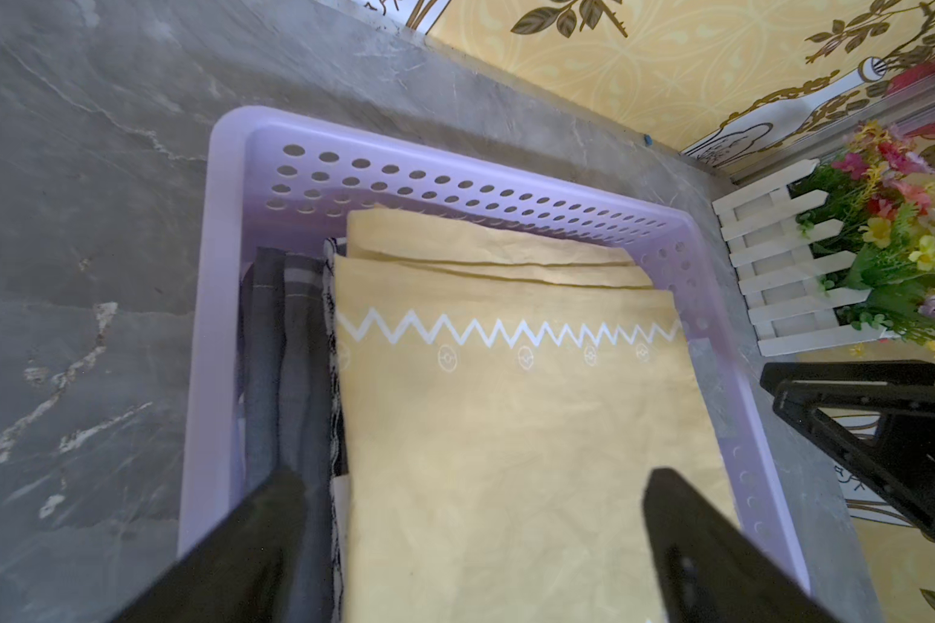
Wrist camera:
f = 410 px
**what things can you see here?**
a purple plastic basket, folded grey and yellowish fabric-like items, fake flowers in a little white fence planter, a black object and dark gripper fingers.

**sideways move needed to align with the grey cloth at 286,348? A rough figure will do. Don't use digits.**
Left eight centimetres

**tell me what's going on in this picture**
a gripper is held over a light purple basket of folded items sitting on a grey marbled surface, with flowers off to the right.

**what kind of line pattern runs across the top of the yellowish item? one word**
zigzag

